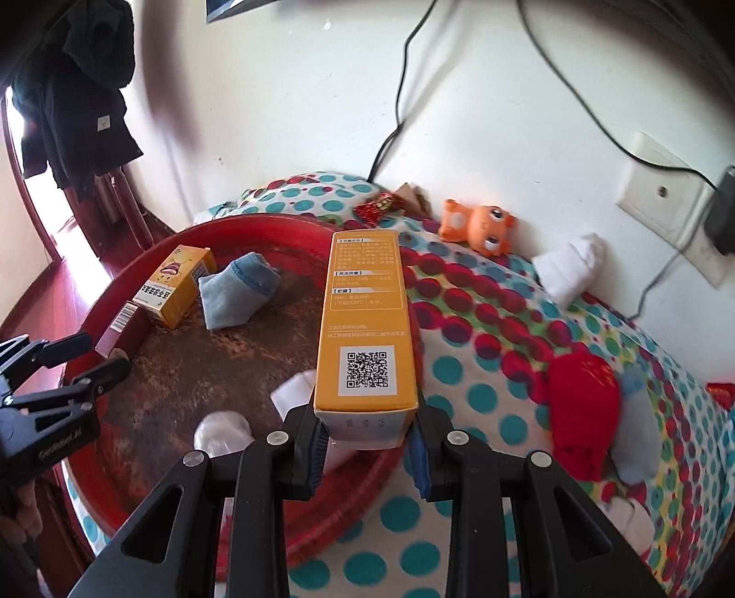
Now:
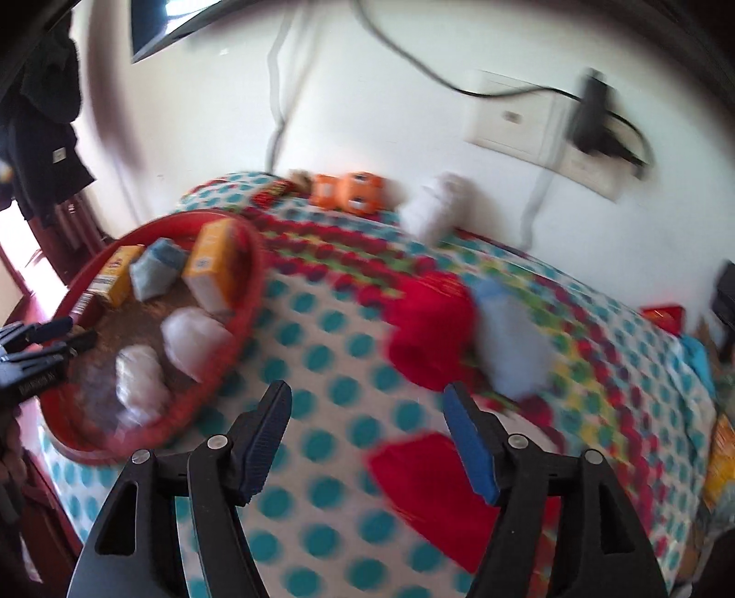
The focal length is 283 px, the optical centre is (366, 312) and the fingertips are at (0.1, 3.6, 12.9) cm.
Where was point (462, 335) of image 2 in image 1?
[611, 425]
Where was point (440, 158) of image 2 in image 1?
[582, 211]
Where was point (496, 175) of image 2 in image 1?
[631, 244]
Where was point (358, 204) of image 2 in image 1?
[490, 245]
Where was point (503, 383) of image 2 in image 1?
[628, 471]
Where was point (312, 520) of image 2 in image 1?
out of view
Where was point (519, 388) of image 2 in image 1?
[639, 475]
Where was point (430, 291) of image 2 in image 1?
[592, 380]
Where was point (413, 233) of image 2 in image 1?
[546, 290]
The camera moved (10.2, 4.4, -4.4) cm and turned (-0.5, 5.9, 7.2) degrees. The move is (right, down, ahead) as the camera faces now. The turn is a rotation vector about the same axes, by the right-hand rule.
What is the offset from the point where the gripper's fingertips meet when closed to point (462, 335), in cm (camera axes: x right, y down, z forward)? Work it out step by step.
Match in image 1: (611, 425)
Lens distortion: too large to triangulate
Depth by eye ≈ 19.2 cm
Right of the camera ≈ 6.8 cm
Down from the camera ≈ 1.6 cm
Offset = (right, down, depth) − fingertips = (6.8, 1.6, 19.2) − (0.1, 3.6, 12.9) = (6.7, -2.0, 6.3) cm
Is that point where the fingertips would close? no
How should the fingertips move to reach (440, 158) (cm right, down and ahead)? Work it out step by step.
Match in image 1: (582, 211)
Lens distortion: too large to triangulate
Depth by eye ≈ 27.7 cm
Right of the camera ≈ 8.3 cm
Down from the camera ≈ -17.4 cm
Offset = (right, down, depth) − fingertips = (8.3, -17.4, 27.7) − (0.1, 3.6, 12.9) = (8.2, -21.0, 14.8) cm
Is that point where the fingertips would close? no
